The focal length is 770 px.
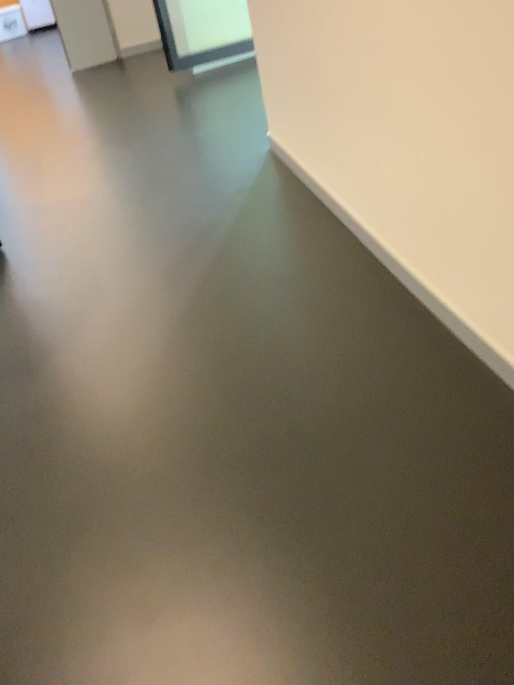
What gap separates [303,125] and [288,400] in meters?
1.56

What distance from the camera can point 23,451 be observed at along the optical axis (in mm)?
2345

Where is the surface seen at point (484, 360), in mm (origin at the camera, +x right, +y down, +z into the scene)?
(663, 54, 2253)

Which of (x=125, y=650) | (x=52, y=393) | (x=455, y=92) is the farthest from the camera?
(x=52, y=393)

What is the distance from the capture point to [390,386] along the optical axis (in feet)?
7.51

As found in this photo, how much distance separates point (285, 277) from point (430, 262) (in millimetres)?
681

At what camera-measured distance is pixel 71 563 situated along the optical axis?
6.32 feet

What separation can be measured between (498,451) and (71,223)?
8.43 feet

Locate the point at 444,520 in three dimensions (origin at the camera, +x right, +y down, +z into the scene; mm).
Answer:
(442, 420, 1820)

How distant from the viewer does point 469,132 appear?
1.98m

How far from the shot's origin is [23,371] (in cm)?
273

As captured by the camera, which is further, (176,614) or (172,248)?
(172,248)

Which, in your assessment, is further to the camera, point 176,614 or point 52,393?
point 52,393

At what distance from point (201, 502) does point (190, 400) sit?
0.45 metres

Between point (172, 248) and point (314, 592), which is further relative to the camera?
point (172, 248)

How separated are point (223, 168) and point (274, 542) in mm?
2653

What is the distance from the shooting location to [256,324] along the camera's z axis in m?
2.71

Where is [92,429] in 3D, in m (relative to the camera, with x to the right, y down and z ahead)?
(-0.51, 0.27, 2.38)

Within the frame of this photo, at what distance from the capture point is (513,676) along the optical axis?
1466 millimetres

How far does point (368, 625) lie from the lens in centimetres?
162

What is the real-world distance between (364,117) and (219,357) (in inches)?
37.5

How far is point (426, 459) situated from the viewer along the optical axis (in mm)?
2005

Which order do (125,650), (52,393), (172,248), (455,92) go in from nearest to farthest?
(125,650), (455,92), (52,393), (172,248)
